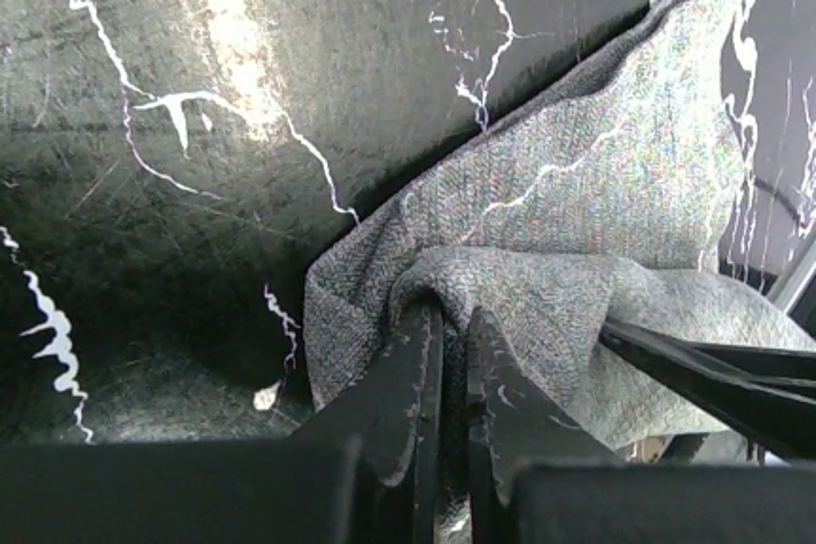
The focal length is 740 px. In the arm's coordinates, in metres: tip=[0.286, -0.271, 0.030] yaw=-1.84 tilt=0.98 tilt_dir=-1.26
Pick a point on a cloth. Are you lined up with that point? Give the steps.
Cloth: pixel (578, 215)
Where the gripper would land if lowered vertically: (460, 322)
Offset right in the picture ≈ 0.072 m
Offset up in the picture ≈ -0.002 m
Picture right, in the arm's axes = (cos(yaw), sin(yaw)) = (cos(-1.84), sin(-1.84)) = (-0.266, -0.964)
Picture up, in the arm's axes = (-sin(yaw), cos(yaw)) = (0.964, -0.266)
Move = offset right · picture right + offset up · picture up = 0.072 · (-0.266, -0.964) + (-0.002) · (0.964, -0.266) = (-0.021, -0.069) m
New position = tip + move = (0.286, -0.271) + (-0.021, -0.069) = (0.265, -0.340) m
Distance to move = √((-0.021)² + (-0.069)²) = 0.072 m
Lined up (within 0.02 m)? 0.072 ≥ 0.02, so no
